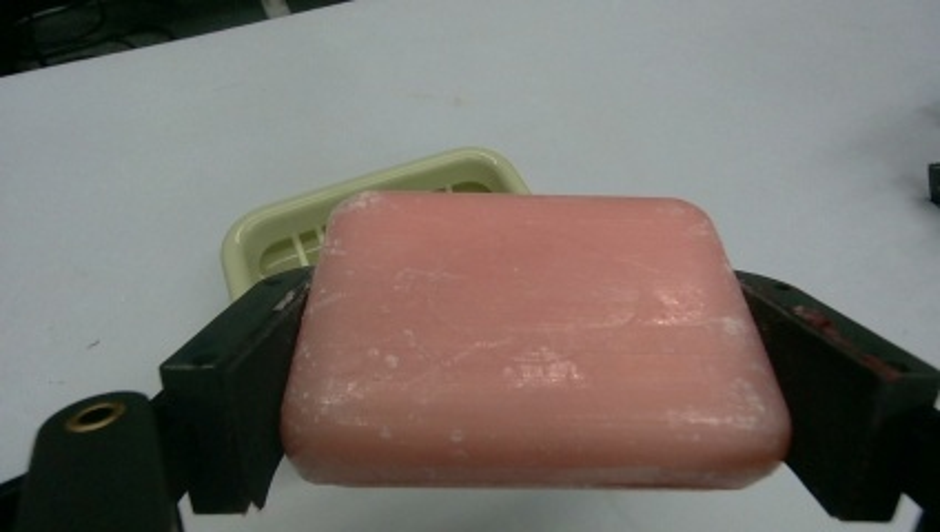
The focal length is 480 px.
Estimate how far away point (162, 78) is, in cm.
27.4
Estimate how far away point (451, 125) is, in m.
0.265
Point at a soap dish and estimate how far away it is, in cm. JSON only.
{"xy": [271, 240], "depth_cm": 19.2}
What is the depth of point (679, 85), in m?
0.295
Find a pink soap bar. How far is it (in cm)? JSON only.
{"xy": [530, 353], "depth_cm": 7.0}
